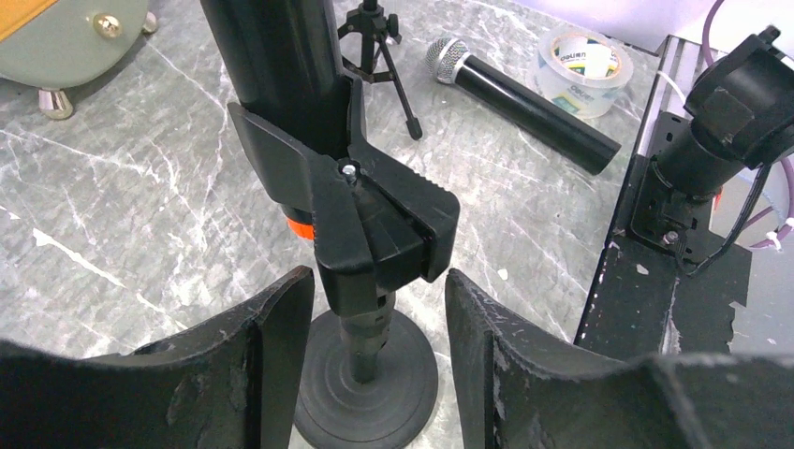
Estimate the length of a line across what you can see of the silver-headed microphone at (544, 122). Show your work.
Real size: about 22.9 cm
Endpoints: (429, 47), (607, 164)
Size in the image = sqrt((607 - 429)^2 + (164 - 47)^2) = 213 px
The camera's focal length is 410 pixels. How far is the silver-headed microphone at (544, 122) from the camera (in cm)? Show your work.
Depth = focal length * real size / size in the image = 410 * 22.9 / 213 = 44.1 cm
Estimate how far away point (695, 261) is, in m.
0.366
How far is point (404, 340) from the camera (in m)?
0.304
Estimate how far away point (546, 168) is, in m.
0.420
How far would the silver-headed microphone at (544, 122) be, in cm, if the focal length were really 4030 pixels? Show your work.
Depth = focal length * real size / size in the image = 4030 * 22.9 / 213 = 433.3 cm
